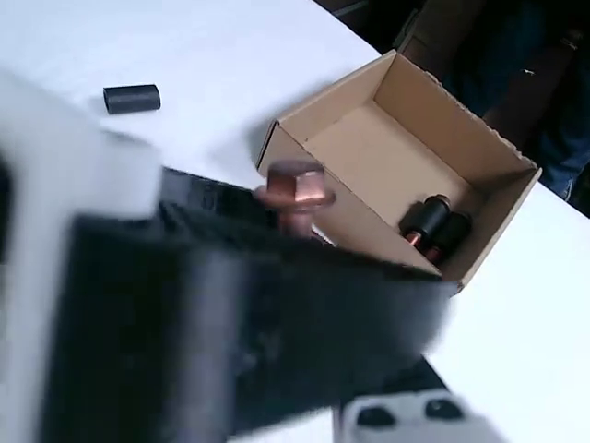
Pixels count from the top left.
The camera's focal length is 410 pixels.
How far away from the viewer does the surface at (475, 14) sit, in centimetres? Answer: Approx. 97.8 cm.
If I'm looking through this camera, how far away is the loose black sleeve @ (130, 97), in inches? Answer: Approx. 11.1 in.
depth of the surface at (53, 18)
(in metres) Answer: Approx. 0.317 m.
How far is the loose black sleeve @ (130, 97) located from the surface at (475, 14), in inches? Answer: Approx. 37.6 in.
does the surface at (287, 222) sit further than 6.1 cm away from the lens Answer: Yes.
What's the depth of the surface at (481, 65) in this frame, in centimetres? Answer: Approx. 88.2 cm.
